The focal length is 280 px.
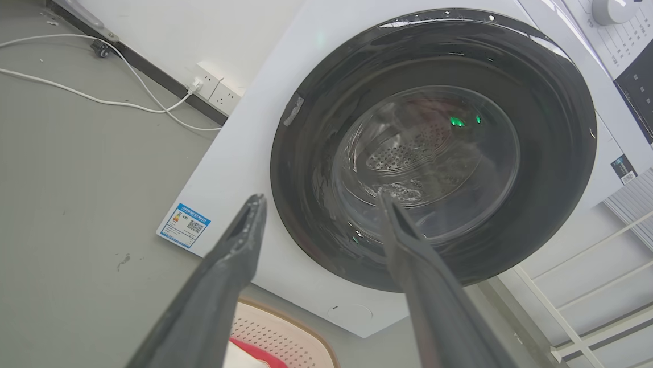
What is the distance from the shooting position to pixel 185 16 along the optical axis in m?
0.898

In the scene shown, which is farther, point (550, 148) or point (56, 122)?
point (56, 122)

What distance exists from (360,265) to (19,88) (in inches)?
35.99

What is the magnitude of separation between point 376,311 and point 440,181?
0.389 metres

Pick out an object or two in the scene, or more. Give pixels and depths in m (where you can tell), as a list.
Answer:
- basket (290,343): 0.546 m
- wall socket (219,93): 1.041 m
- white rack (625,322)

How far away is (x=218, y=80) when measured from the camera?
3.318 feet

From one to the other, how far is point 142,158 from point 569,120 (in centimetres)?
91.3

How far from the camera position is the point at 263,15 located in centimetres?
88.5

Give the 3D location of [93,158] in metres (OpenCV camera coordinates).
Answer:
(-0.559, -0.062, 0.652)

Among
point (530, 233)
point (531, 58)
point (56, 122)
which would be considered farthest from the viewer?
point (56, 122)

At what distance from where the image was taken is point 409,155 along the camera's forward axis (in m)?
0.486

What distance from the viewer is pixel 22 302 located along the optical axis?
405 millimetres

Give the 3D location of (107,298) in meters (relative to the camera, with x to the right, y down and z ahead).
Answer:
(-0.393, 0.204, 0.484)

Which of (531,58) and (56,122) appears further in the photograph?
(56,122)

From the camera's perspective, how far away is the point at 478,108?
405mm

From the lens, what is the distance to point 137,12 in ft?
2.941

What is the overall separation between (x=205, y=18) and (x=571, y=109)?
100.8 centimetres

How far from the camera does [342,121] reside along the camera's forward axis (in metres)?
0.412
